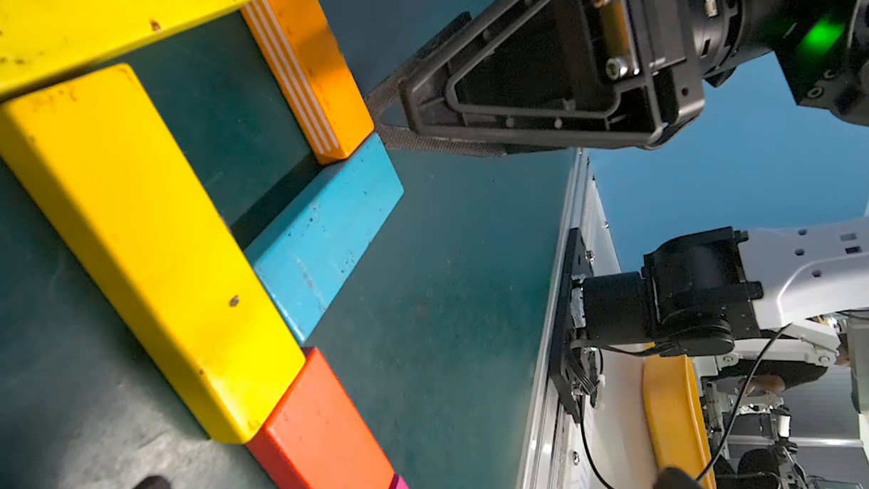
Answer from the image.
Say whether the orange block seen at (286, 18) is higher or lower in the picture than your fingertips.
higher
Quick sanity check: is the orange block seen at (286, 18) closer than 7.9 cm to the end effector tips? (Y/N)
N
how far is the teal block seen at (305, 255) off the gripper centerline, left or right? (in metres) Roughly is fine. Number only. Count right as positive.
-0.04
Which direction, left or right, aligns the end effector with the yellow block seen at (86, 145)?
left
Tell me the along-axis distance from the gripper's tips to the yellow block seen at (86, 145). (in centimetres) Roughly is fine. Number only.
3
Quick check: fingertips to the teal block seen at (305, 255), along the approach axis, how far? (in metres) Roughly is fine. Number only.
0.07
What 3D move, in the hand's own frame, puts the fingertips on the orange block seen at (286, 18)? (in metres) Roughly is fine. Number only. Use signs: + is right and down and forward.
(-0.04, -0.07, 0.11)
